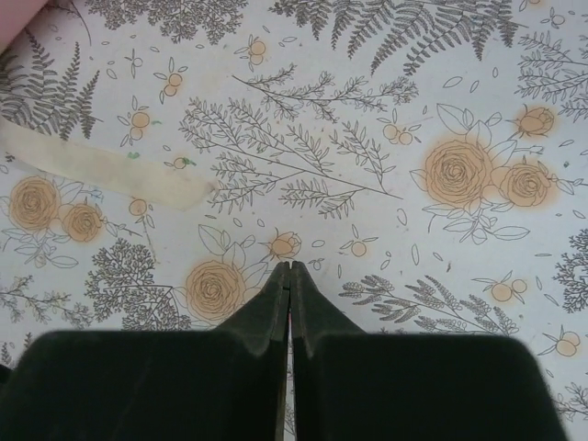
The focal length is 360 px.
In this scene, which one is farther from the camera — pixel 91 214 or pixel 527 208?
pixel 91 214

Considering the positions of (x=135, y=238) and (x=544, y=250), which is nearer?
(x=544, y=250)

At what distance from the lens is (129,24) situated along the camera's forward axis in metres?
0.254

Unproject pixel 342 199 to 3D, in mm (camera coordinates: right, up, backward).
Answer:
(30, 16, -230)

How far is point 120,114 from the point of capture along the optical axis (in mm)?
251

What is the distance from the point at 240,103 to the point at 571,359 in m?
0.258

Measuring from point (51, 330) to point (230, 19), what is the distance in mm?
248

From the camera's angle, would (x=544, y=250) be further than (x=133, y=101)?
No

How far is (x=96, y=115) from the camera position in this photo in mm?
253

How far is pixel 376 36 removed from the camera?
9.17 inches

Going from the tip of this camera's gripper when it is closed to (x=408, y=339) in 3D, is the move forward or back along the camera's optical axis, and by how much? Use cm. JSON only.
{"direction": "back", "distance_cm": 11.5}

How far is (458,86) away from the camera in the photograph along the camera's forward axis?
0.739 feet

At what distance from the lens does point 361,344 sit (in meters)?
0.033

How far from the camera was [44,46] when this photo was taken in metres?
0.261

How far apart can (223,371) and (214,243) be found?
0.691ft

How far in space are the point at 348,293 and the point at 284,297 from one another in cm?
13.0

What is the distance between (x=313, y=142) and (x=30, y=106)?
209 mm

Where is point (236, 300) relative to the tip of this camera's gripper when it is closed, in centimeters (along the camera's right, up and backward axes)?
(-3.6, -3.0, -8.6)

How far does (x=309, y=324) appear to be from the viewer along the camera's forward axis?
0.273 ft

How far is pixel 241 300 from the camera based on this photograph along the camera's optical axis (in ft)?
0.770

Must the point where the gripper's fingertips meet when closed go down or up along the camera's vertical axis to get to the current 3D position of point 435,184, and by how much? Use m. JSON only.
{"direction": "up", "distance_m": 0.044}

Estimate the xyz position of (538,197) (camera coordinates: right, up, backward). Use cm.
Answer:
(14.8, 1.7, -21.6)

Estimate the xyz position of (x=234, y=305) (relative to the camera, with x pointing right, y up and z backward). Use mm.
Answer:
(-39, -53, -235)

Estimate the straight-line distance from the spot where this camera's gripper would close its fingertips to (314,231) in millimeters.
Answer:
84
